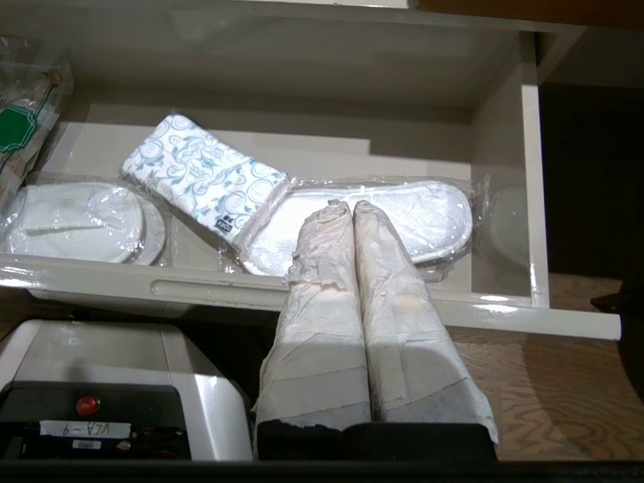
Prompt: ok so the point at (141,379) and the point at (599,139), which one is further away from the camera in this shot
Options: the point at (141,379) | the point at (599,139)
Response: the point at (599,139)

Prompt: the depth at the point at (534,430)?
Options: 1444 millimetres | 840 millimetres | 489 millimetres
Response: 840 millimetres

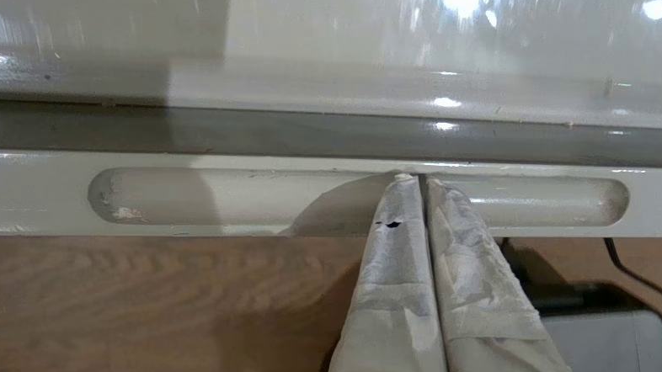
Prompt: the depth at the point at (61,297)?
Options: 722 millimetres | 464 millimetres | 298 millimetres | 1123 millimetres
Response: 722 millimetres

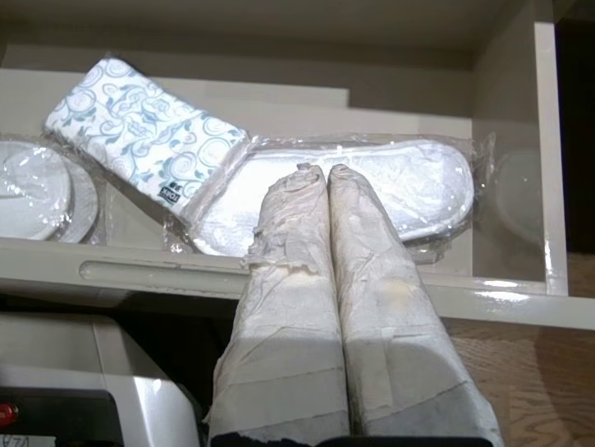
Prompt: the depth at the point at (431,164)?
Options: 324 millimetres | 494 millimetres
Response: 494 millimetres

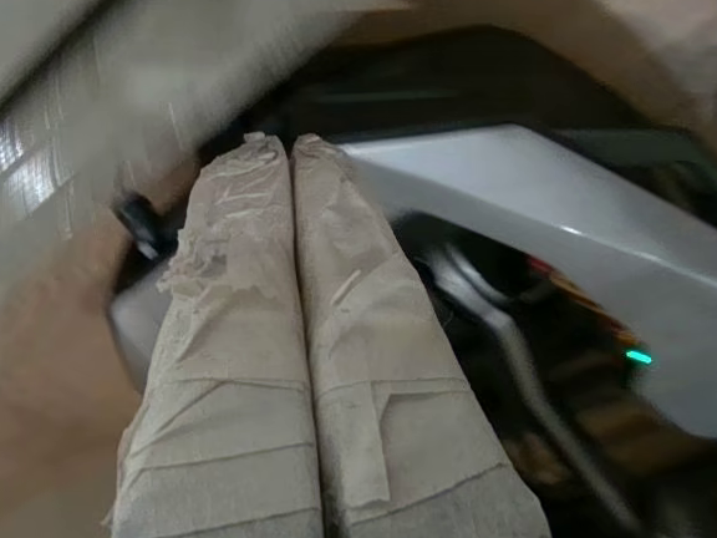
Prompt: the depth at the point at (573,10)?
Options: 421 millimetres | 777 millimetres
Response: 777 millimetres

